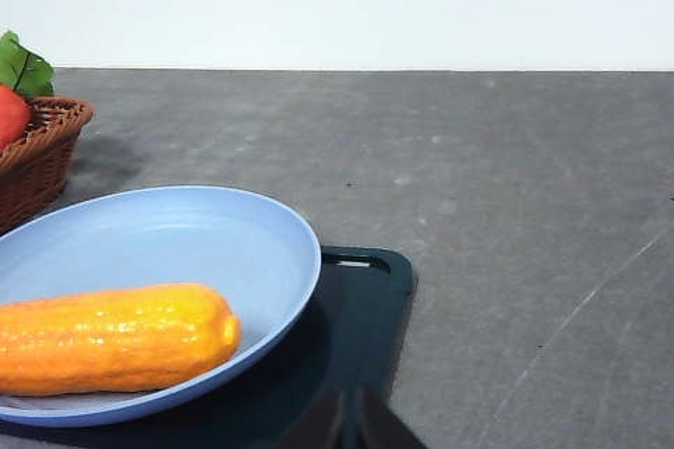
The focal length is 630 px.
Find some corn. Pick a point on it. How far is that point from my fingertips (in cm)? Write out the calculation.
Where the fingertips would meet: pixel (351, 405), depth ≈ 12.3 cm
Corn: pixel (88, 338), depth ≈ 27.1 cm
Forward = object depth - fingertip depth = 27.1 - 12.3 = 14.8 cm
Right of the fingertips ≈ -11.1 cm
Down from the fingertips ≈ 0.6 cm
Total distance = sqrt(forward^2 + right^2 + down^2) = sqrt(14.8^2 + (-11.1)^2 + 0.6^2) = 18.5 cm
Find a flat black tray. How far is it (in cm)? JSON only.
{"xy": [355, 325], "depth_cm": 33.3}
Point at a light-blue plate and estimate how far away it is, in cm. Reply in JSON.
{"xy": [196, 236], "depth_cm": 40.5}
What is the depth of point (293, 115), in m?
0.62
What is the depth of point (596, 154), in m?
0.50
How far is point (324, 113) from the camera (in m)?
0.62
